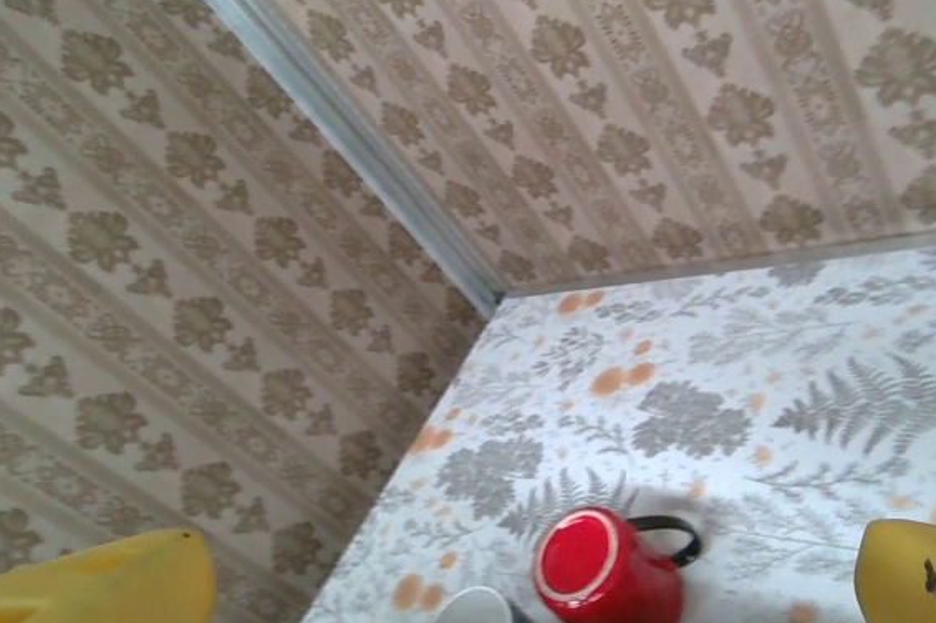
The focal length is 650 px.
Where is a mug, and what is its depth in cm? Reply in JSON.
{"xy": [600, 579], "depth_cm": 43.9}
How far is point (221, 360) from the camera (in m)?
0.77
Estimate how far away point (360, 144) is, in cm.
89.5
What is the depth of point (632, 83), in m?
0.65
